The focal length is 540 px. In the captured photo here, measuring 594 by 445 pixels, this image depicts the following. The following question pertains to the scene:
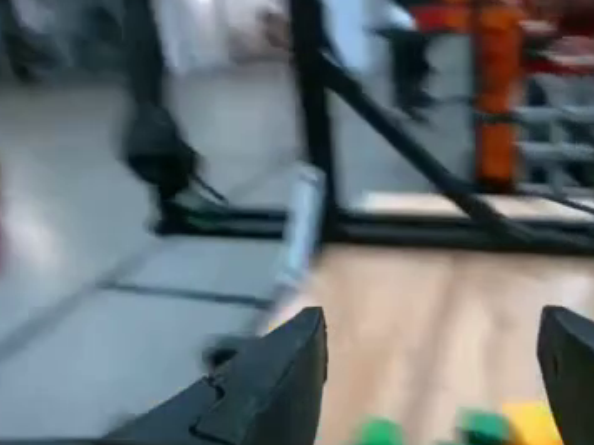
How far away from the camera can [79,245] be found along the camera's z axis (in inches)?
119.15

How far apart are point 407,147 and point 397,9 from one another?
3.97 metres

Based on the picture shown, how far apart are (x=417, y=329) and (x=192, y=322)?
5.734 ft

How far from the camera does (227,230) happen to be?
2.534ft

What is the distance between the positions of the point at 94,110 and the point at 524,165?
4699mm

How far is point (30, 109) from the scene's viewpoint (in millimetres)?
5798

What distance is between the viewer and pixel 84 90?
19.214 feet

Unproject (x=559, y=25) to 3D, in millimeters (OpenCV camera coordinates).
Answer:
(1050, -791, 2039)

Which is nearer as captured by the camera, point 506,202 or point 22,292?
point 506,202

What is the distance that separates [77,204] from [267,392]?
3843 mm

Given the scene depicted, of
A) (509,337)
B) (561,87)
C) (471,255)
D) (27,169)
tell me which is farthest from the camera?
(27,169)

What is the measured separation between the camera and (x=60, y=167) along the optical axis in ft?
14.71

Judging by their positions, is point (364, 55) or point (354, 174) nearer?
point (354, 174)

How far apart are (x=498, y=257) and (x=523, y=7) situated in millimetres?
1882

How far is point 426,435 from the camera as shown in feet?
1.26

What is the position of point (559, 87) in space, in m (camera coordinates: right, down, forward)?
(1.025, -0.531, 1.989)

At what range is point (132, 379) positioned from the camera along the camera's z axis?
1.89 m

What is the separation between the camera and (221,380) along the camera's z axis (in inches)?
2.91

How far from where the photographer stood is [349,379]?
0.46m

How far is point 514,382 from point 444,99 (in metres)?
2.38

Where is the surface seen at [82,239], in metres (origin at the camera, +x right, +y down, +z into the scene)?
(-1.140, 0.093, 3.121)

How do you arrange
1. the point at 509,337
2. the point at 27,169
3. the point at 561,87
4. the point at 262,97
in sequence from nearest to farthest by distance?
the point at 509,337
the point at 561,87
the point at 27,169
the point at 262,97

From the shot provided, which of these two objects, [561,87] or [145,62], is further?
[561,87]
